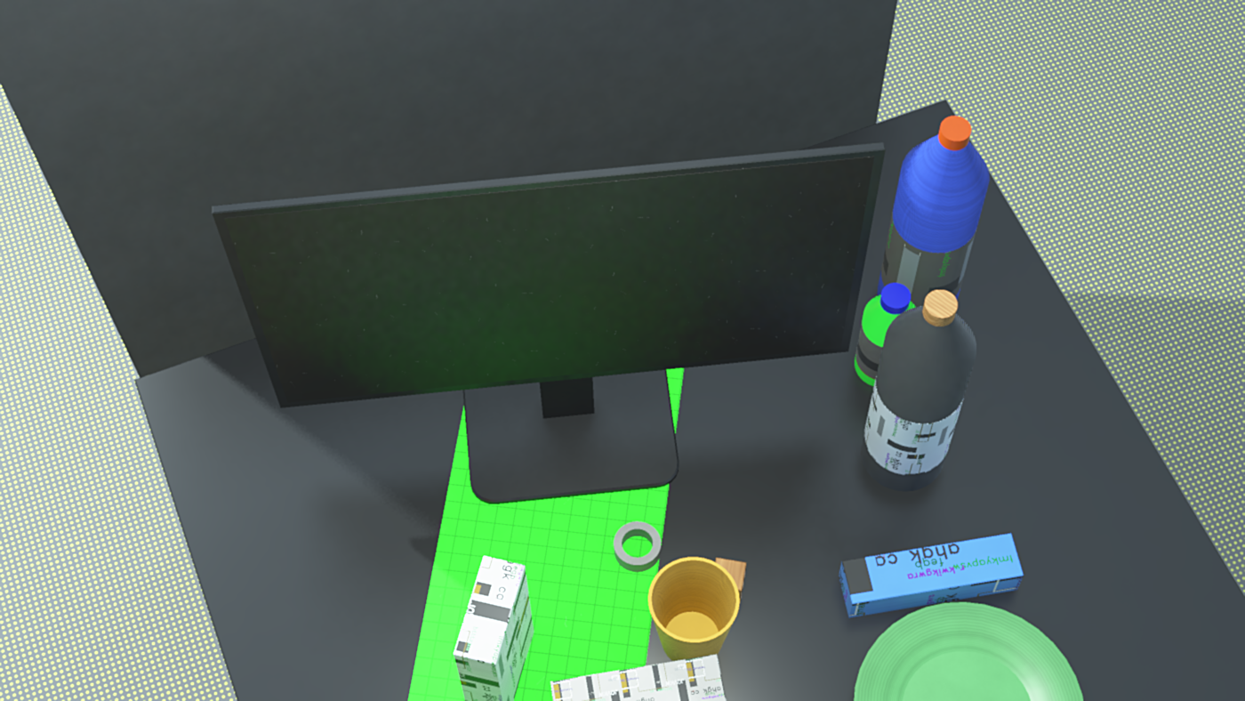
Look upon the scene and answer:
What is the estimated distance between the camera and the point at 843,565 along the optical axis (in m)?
1.969

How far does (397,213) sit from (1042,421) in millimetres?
776

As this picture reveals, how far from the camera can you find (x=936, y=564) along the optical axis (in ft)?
6.458

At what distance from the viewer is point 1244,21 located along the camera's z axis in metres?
3.205

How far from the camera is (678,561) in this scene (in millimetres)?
1901

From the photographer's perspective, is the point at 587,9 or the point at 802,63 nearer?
the point at 587,9

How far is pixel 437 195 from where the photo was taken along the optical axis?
5.515 feet

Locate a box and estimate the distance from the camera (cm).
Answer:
(494, 632), 179.5 cm

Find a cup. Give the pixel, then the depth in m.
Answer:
(693,607), 1.976 m

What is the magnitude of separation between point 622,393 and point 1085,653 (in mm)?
547

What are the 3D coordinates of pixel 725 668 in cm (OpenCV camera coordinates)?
(10.3, 31.7, 195.8)

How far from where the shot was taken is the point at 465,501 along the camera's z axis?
2.048 m

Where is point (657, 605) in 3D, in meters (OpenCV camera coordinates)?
(0.034, 0.249, 1.920)

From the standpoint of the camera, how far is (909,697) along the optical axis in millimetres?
1937

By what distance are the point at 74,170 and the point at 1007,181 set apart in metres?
1.552

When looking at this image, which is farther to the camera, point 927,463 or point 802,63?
point 802,63

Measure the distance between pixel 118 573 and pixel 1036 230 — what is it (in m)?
1.455

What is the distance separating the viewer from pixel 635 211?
68.30 inches

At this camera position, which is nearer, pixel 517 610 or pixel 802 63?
pixel 517 610
